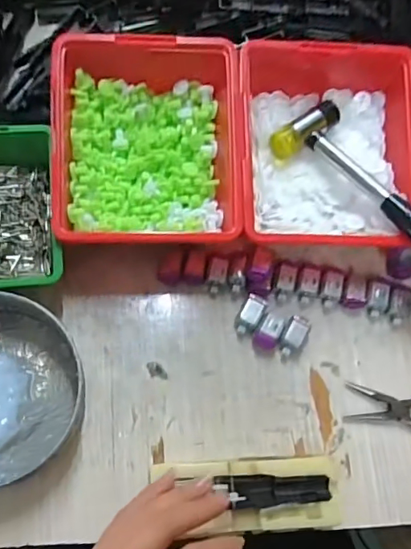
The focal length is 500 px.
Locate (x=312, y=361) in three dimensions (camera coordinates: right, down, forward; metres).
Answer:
(0.088, 0.073, 0.414)

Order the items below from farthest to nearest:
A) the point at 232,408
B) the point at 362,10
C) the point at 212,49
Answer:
the point at 362,10 > the point at 212,49 > the point at 232,408

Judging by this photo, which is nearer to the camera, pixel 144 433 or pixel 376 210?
pixel 144 433

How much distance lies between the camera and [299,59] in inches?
18.15

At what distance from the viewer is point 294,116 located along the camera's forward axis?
0.46m

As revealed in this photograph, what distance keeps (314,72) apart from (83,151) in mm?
212

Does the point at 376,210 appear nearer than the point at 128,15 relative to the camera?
Yes

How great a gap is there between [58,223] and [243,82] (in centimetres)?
18.6

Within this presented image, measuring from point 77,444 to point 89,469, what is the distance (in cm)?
2.1

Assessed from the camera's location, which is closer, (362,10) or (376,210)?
(376,210)

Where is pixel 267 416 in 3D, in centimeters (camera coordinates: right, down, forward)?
(4.9, 11.4, 38.9)

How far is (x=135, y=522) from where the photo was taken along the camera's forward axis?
10.22 inches

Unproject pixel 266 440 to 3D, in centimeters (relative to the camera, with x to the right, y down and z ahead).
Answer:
(4.7, 13.1, 38.0)

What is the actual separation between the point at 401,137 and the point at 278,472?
291 mm

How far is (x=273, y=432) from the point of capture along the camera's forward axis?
38.4 cm

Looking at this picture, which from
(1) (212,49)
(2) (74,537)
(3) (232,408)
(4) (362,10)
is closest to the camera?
(2) (74,537)

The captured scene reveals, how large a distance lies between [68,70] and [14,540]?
0.36 metres

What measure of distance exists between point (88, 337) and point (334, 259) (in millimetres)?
224

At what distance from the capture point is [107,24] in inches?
20.46

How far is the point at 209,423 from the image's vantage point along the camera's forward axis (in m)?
0.38

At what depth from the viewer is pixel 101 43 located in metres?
0.42

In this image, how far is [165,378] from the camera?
0.39 metres

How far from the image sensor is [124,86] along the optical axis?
43.7 centimetres
